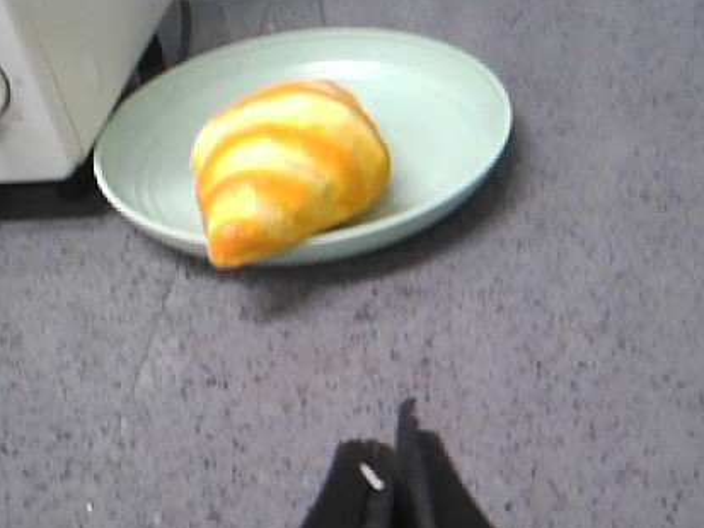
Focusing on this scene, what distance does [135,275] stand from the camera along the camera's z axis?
36.6cm

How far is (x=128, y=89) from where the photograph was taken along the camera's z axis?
499mm

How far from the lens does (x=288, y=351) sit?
1.048ft

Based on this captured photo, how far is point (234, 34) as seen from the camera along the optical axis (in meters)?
0.551

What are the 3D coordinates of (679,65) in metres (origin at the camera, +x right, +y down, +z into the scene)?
(0.179, -0.108, 0.457)

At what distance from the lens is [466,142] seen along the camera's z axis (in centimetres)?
40.1

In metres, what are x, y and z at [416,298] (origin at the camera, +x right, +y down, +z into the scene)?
(0.026, 0.014, 0.334)

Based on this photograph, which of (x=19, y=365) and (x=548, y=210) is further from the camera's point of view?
(x=548, y=210)

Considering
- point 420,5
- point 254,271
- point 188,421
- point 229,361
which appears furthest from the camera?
point 420,5

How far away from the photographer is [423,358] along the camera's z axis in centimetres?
30.9

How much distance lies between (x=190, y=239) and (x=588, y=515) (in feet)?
0.592

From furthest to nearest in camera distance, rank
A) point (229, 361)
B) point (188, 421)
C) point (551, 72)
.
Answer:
1. point (551, 72)
2. point (229, 361)
3. point (188, 421)

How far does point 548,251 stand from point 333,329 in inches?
3.82

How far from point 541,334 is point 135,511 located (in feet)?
0.508

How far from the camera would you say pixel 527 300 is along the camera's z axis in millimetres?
326

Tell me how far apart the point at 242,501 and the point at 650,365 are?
148mm

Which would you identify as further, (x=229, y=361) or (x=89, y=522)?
(x=229, y=361)

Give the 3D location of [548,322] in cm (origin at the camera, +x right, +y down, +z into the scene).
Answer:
(7.4, 2.2, 31.6)

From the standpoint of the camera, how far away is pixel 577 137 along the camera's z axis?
1.352ft

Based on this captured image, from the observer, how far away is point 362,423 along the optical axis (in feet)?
0.947

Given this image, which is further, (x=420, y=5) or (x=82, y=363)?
(x=420, y=5)

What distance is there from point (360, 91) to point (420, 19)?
0.114 meters

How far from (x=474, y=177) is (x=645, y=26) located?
22.3 centimetres
